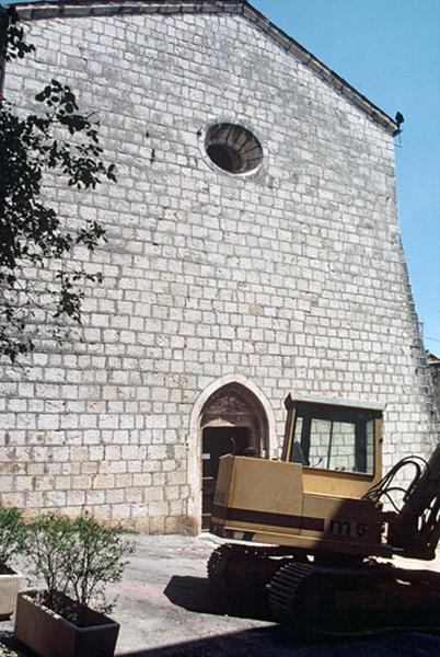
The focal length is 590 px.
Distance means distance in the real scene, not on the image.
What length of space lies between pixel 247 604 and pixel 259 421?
416 centimetres

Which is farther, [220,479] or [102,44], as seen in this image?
[102,44]

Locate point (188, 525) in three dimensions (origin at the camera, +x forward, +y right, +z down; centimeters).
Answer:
(880, -46, 291)

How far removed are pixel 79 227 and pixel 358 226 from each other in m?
5.63

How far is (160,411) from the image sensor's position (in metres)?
8.77

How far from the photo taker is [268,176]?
1067cm

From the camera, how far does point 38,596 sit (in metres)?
4.31

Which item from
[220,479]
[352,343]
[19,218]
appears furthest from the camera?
[352,343]

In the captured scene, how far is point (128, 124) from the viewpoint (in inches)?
368

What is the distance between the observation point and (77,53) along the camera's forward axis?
9148 mm

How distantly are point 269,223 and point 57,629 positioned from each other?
784cm

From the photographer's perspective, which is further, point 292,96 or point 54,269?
point 292,96

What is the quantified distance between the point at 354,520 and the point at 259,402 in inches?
172

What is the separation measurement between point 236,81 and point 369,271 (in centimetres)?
429

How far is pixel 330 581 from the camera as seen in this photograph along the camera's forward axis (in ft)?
17.3

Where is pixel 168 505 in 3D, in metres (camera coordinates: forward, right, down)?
(8.68, -0.76, 2.58)

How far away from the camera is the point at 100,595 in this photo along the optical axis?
537 cm

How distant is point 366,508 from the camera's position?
546 centimetres

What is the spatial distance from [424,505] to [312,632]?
1619 millimetres

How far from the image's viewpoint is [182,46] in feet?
33.6

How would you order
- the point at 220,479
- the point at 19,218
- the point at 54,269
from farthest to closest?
the point at 54,269
the point at 220,479
the point at 19,218

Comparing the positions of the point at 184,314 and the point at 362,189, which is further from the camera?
the point at 362,189

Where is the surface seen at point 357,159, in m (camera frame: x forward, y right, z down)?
(12.02, 2.78, -3.42)
